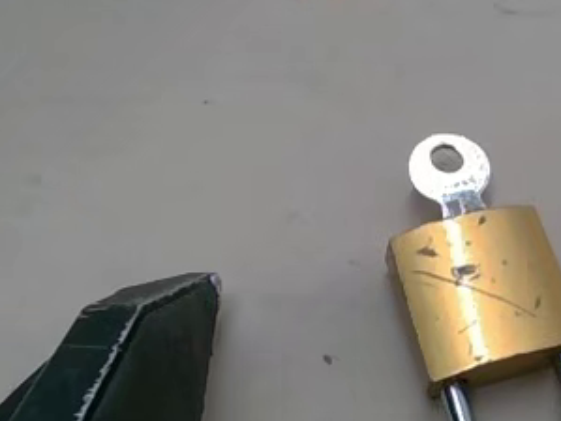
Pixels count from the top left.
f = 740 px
<question>Let me know whether the brass padlock seen at (488, 292) is farther from the camera than 7.7 centimetres. Write 1 for yes and 0 for no.</question>
<answer>1</answer>
<question>Is distance camera to pixel (513, 361) smaller than 15 centimetres? Write 1 for yes and 0 for no.</question>
<answer>1</answer>
<question>How far from the camera would you say the silver key seen at (445, 160) is? No need to be exact.</question>
<answer>approx. 12 centimetres</answer>
<question>How much more distant than pixel (533, 252) is pixel (443, 117)? No need to be exact.</question>
<answer>approx. 2 centimetres</answer>
<question>Report the depth value at pixel (466, 158). No need to be exact.</question>
<answer>approx. 11 centimetres</answer>
